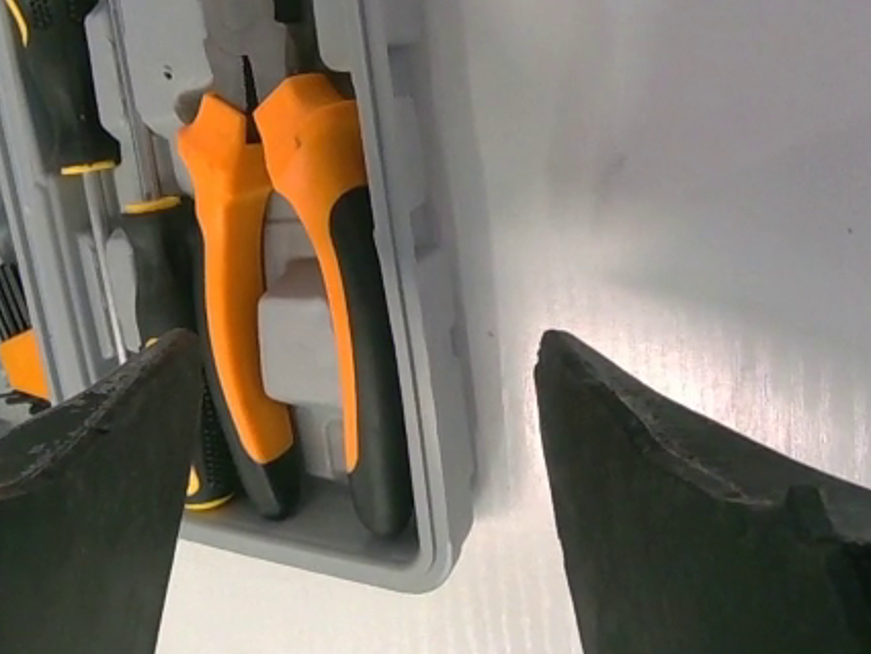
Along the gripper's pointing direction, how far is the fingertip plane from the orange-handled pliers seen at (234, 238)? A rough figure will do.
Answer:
About 4 centimetres
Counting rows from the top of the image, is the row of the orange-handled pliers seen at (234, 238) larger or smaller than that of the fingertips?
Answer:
Smaller
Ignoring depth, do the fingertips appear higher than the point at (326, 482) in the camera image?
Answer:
Yes
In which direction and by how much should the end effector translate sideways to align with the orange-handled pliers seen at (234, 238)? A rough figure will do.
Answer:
3 centimetres to the left
